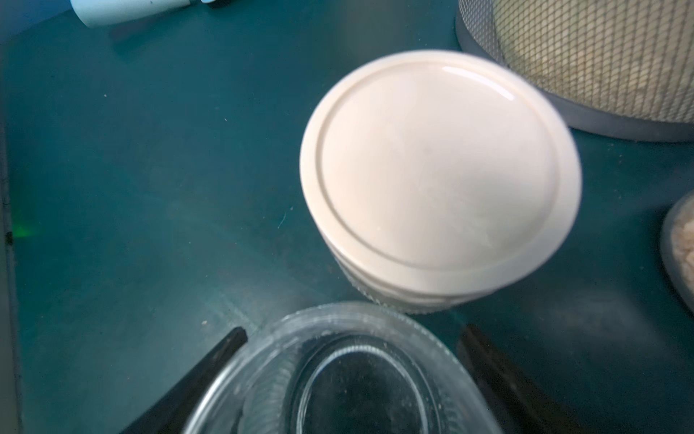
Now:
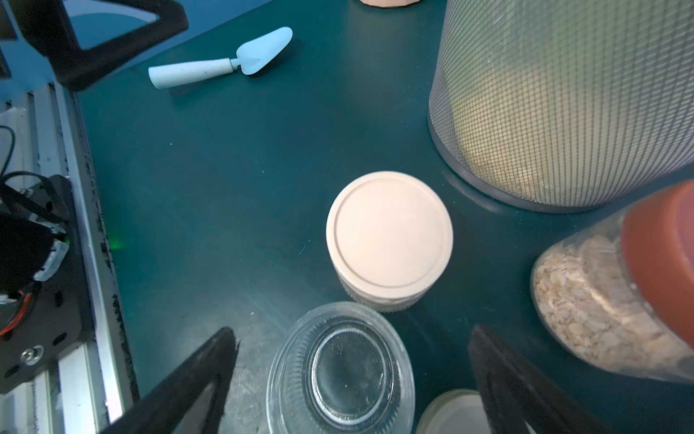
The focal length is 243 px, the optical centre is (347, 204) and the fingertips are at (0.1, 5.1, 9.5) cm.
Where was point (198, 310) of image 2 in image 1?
[125, 321]
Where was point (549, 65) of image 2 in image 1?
out of view
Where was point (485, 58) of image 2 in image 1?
out of view
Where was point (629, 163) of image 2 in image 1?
out of view
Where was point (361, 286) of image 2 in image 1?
[379, 270]
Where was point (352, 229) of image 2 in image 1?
[352, 164]
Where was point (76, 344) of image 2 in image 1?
out of view
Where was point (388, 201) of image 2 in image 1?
[418, 106]
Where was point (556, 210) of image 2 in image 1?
[681, 134]
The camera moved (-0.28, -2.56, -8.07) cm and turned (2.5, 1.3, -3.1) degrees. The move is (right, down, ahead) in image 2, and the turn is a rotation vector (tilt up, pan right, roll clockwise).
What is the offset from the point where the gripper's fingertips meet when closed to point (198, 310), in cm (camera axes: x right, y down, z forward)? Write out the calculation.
Same point in image 1: (125, 321)
Lens distortion: small
Without the rotation = (125, 321) rotated by (-2.5, -1.3, 3.1) degrees = (103, 324)
Parallax in x = 103 - 198 = -95 px
Pixels from centre = 103 - 347 = -244 px
Depth = (focal length * move right - pixels from centre * move ahead) / parallax = (243 * (-0.28) - (-244) * (-8.07)) / (-95) = (-68.04 - 1969.08) / (-95) = -2037.12 / (-95) = 21.4 cm
Right of the camera ~ -13.0 cm
Down from the camera ~ 8.8 cm
Offset = (right, down, depth) - fingertips = (-13.0, 8.8, 21.4) - (0.1, 5.1, 9.5) = (-13.1, 3.7, 11.9) cm
Is that point where the fingertips would close? no
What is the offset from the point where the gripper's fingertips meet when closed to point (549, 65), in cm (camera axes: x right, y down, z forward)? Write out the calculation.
Same point in image 1: out of view, so can't triangulate
Depth ~ 14.7 cm
Right of the camera ~ 12.3 cm
Down from the camera ~ -7.8 cm
Offset = (right, down, depth) - fingertips = (12.3, -7.8, 14.7) - (0.1, 5.1, 9.5) = (12.2, -12.9, 5.2) cm
Is that point where the fingertips would close? no
